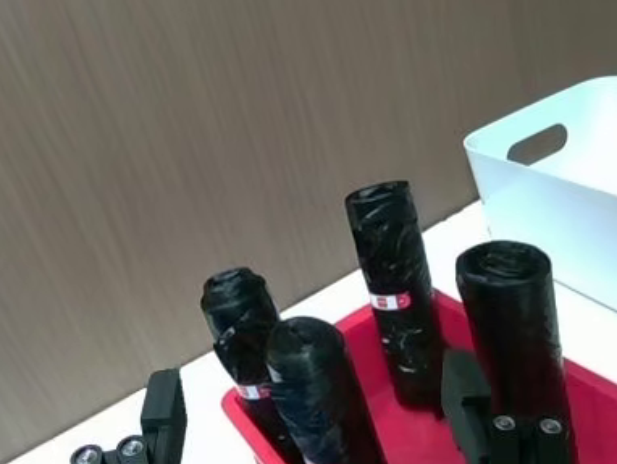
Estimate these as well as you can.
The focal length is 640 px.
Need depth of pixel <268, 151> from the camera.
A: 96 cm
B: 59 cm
B
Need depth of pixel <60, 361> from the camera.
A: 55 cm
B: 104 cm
A
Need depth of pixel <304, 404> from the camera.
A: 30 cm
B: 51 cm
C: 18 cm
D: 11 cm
A
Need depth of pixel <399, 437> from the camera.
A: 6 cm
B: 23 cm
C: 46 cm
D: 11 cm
C
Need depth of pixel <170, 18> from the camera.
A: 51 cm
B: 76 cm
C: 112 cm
A
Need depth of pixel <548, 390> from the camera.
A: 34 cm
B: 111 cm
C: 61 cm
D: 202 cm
A
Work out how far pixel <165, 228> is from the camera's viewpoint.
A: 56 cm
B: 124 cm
A
